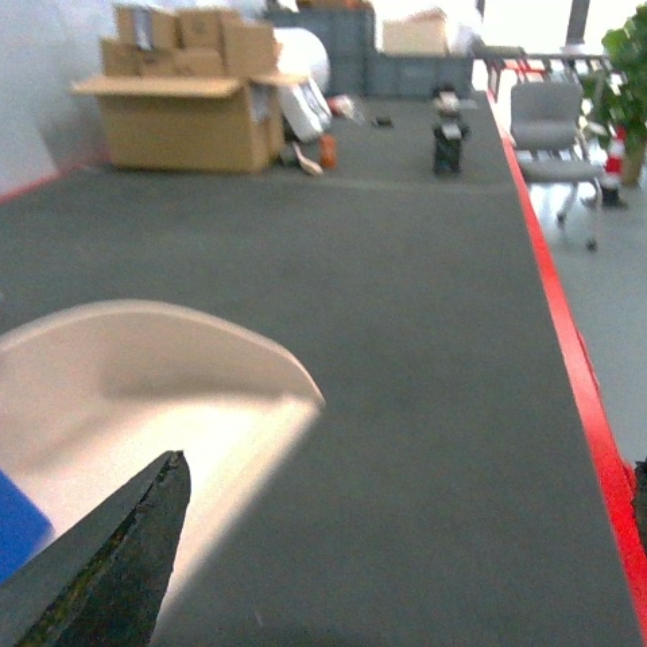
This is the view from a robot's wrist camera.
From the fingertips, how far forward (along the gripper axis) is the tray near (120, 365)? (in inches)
8.2

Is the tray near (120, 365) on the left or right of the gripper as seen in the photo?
left

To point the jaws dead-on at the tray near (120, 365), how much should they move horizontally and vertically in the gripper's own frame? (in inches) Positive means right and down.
[-6.4, 4.7]

